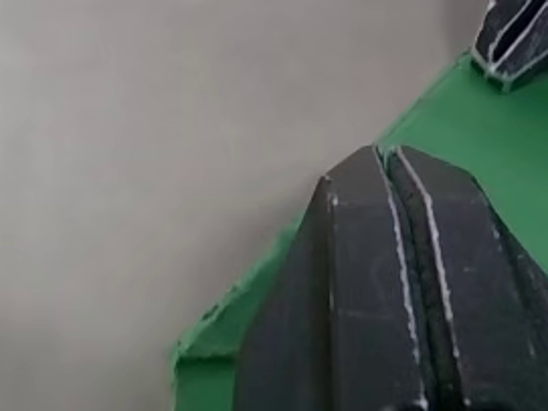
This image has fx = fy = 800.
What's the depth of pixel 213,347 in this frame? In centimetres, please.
Roughly 9.3 cm
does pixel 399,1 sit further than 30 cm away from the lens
No
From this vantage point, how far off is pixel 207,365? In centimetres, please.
Roughly 9.2 cm
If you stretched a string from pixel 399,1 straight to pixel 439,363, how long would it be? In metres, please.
Roughly 0.081 m
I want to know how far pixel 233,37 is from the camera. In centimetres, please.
Roughly 12.2 cm
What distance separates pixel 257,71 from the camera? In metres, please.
Roughly 0.119 m
